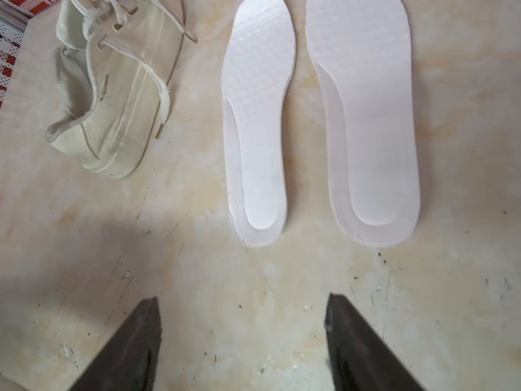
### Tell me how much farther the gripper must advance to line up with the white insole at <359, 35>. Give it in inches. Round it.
Around 8 in to go.

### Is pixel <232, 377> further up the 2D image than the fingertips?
No.

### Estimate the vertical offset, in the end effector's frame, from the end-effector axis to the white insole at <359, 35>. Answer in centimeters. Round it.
It's 6 cm up.

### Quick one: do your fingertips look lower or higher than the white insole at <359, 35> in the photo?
In the photo, the fingertips appear lower than the white insole at <359, 35>.

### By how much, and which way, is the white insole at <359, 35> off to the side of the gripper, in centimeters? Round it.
10 cm to the right.

